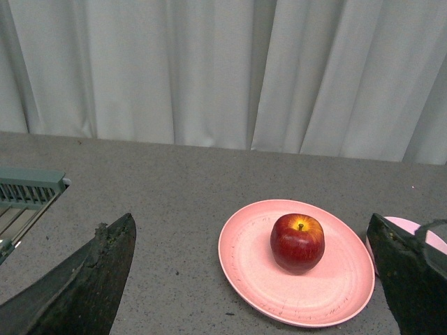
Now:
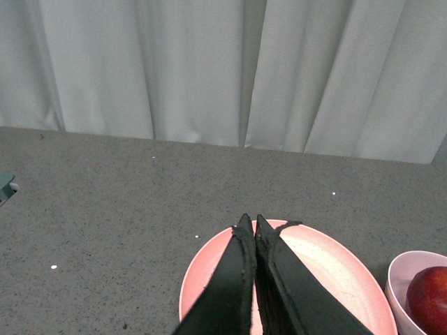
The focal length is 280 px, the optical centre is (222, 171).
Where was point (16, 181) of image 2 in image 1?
[67, 176]
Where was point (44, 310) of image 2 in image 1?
hidden
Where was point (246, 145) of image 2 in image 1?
[252, 148]
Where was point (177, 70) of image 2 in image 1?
[197, 87]
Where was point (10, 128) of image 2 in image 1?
[50, 135]
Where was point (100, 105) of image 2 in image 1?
[131, 116]
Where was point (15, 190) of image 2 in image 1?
[67, 185]
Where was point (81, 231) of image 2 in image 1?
[130, 212]
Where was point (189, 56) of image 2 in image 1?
[208, 76]
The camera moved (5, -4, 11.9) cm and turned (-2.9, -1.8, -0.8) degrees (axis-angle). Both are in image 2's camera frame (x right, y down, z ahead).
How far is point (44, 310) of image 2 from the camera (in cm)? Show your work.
In image 1: hidden, so can't triangulate
Depth by eye ≈ 30.9 cm
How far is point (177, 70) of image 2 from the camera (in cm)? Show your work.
In image 1: (197, 87)
Lens distortion: small
Without the rotation = (197, 87) rotated by (2.9, 1.8, 0.8) degrees = (207, 71)
Shift in x = 207 - 177 = 30 px
Pixels from centre = 207 - 222 = -15 px
Depth = (focal length × move right - pixels from centre × move ahead) / shift = (280 × 5 - (-15) × 11.9) / 30 = (1400 - (-178.5)) / 30 = 1578.5 / 30 = 52.6 cm
